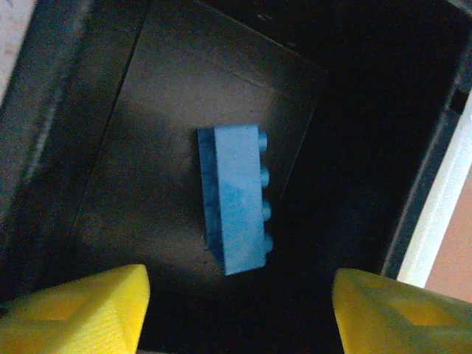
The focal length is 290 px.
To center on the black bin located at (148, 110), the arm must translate left.
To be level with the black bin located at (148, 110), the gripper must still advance 70 millimeters.
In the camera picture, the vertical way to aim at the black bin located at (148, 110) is up.
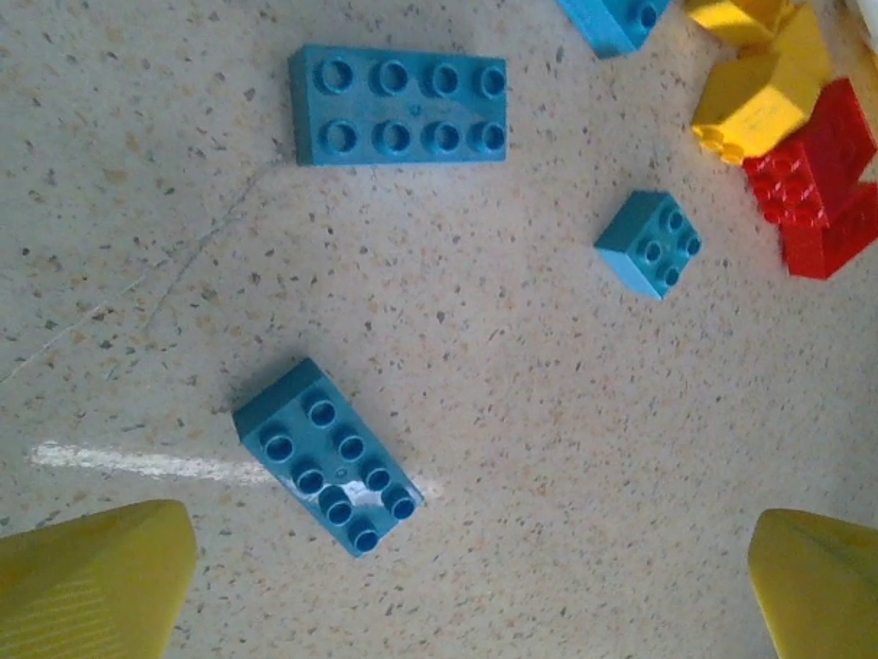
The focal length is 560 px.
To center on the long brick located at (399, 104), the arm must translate left.
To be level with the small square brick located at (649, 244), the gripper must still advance 142 millimeters.
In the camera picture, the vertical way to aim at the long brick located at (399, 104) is up.
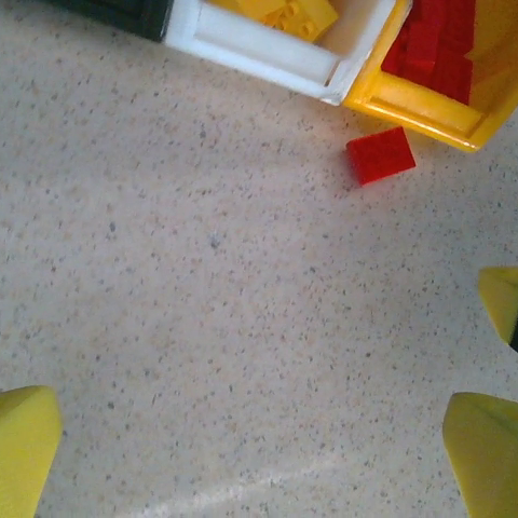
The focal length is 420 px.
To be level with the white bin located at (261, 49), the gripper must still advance 216 millimeters.
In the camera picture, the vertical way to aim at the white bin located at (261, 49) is up.
